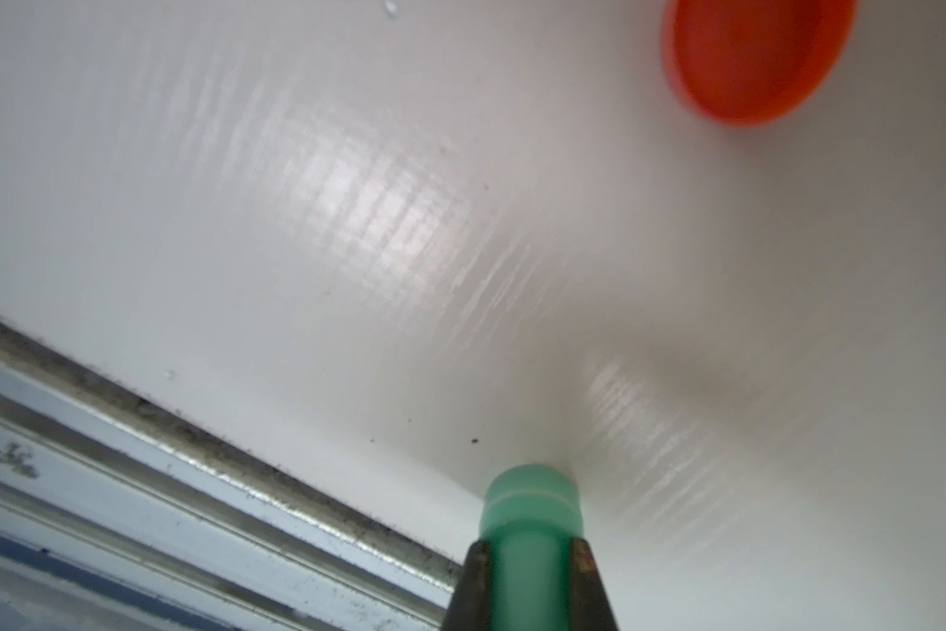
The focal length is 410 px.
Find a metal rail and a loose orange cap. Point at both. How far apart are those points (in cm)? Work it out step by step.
Metal rail: pixel (189, 483), depth ~ 10.5 cm
Loose orange cap: pixel (755, 53), depth ~ 6.5 cm
Gap in the image plane ~ 14.7 cm
Depth gap = 10.5 - 6.5 = 4.0 cm
Total distance = sqrt(gap in the image plane**2 + depth gap**2) = sqrt(14.7**2 + 4.0**2) = 15.2 cm
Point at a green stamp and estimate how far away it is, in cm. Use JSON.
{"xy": [528, 505], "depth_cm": 9.2}
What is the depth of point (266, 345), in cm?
8.7
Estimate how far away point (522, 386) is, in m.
0.092
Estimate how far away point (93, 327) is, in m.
0.085
